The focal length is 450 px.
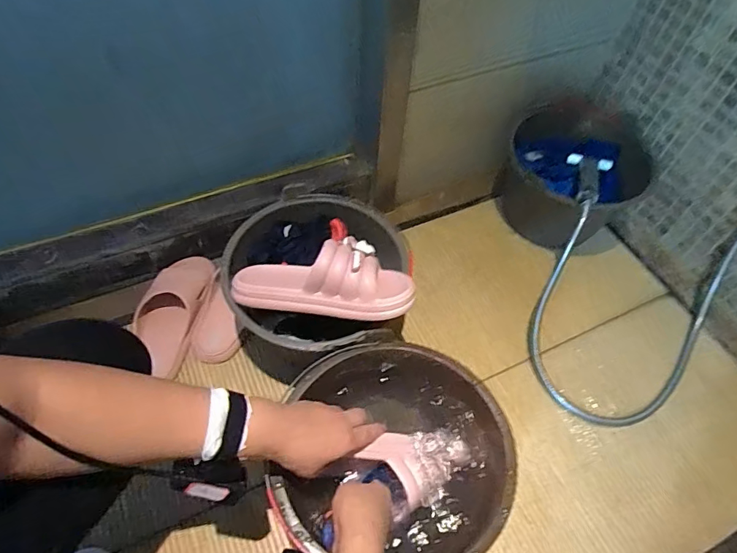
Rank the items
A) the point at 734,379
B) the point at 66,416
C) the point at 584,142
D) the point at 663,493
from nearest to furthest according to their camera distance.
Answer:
the point at 66,416 → the point at 663,493 → the point at 734,379 → the point at 584,142

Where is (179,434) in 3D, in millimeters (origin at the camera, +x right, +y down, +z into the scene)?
(-166, 138, 397)

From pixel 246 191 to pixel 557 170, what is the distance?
1.978 feet

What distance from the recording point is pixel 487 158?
39.80 inches

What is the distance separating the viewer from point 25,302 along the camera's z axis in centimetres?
79.4

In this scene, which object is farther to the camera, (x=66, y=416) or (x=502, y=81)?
(x=502, y=81)

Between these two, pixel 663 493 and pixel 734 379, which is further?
pixel 734 379

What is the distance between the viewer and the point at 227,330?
791 mm

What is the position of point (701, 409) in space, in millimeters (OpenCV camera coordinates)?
(549, 220, 746)

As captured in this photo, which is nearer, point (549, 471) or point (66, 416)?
point (66, 416)

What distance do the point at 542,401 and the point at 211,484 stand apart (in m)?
0.553

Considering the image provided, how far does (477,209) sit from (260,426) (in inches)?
27.82

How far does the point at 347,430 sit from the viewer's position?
1.677 feet

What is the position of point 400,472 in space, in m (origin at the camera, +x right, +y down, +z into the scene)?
(0.040, 0.242, 0.560)

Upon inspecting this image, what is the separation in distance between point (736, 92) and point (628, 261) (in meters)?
0.338

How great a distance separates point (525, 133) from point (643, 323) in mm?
431

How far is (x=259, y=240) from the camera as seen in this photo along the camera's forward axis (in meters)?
0.717

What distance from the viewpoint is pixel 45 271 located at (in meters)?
0.772

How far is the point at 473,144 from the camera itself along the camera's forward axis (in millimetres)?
968

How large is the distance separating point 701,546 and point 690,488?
0.252ft

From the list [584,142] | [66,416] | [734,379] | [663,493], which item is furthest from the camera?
[584,142]

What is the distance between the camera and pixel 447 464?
579mm

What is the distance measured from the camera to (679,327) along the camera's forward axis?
0.840 meters
